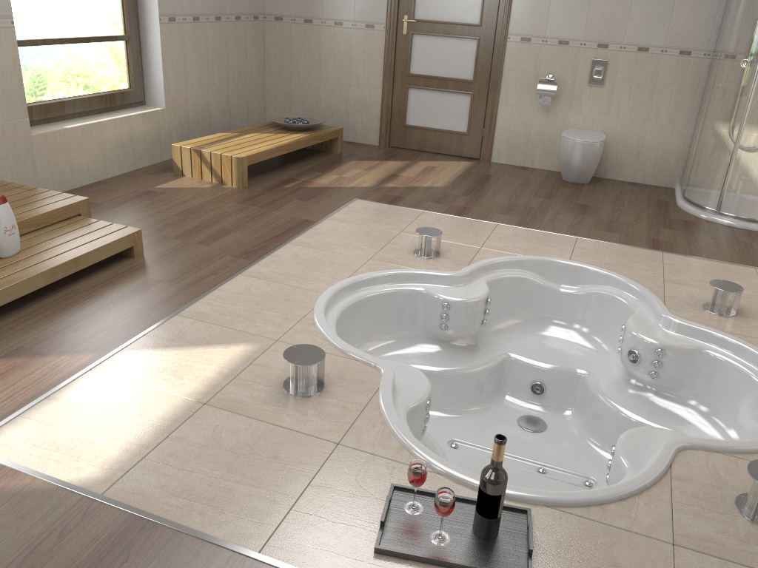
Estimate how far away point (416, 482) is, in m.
1.775
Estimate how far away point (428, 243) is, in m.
3.579
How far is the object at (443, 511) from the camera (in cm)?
170.8
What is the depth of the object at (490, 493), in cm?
171.4
